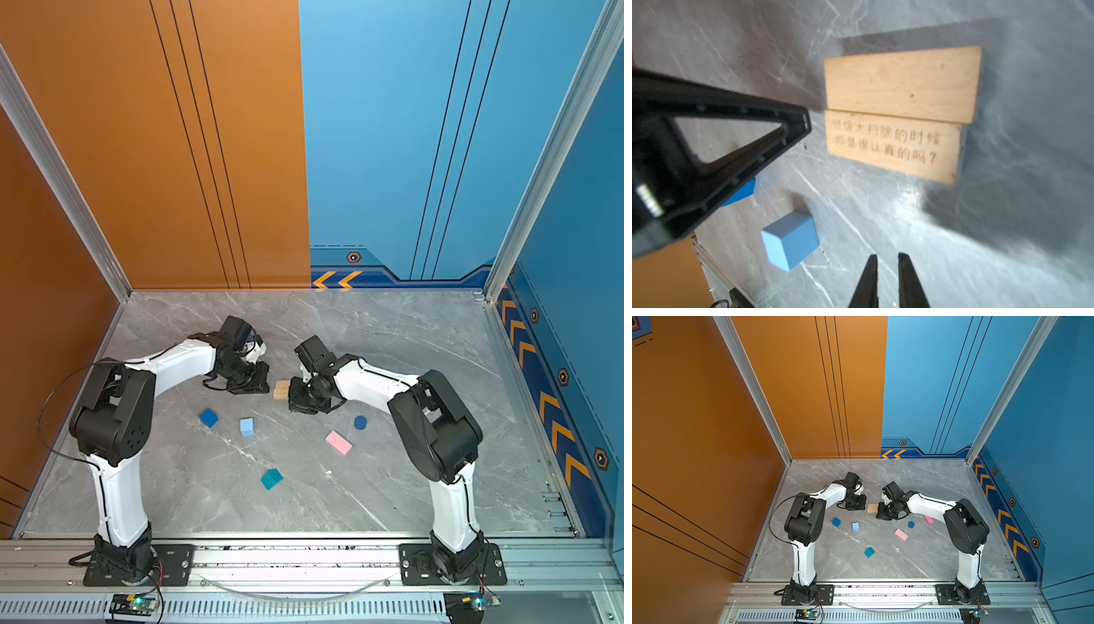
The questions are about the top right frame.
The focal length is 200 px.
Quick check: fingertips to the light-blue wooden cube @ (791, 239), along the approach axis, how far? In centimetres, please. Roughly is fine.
5
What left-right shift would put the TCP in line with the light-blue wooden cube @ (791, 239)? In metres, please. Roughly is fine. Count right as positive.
-0.08
